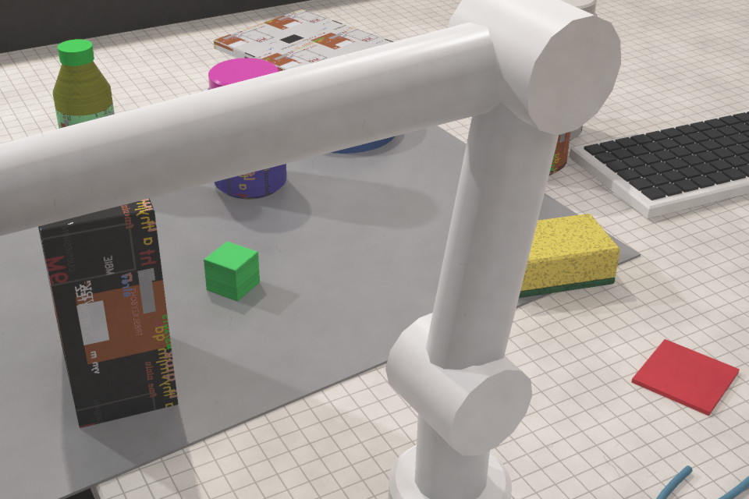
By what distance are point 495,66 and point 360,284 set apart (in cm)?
40.0

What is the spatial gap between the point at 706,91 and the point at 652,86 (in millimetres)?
61

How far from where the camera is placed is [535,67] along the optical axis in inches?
17.50

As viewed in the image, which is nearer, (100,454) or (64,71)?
(100,454)

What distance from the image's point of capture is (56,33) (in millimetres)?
1266

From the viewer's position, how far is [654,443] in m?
0.693

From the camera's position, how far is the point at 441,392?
0.544 meters

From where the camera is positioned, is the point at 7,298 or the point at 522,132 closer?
the point at 522,132

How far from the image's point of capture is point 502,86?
1.522ft

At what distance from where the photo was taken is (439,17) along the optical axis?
1.368m

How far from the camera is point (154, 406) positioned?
0.707 metres

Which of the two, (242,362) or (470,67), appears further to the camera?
(242,362)

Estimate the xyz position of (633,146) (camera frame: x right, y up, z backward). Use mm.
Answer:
(262, 104, -1024)

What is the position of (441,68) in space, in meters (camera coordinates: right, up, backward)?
(0.030, 0.083, -0.464)

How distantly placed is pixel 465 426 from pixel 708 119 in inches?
26.15

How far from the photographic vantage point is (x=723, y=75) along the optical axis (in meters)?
1.219

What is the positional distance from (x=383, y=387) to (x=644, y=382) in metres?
0.191
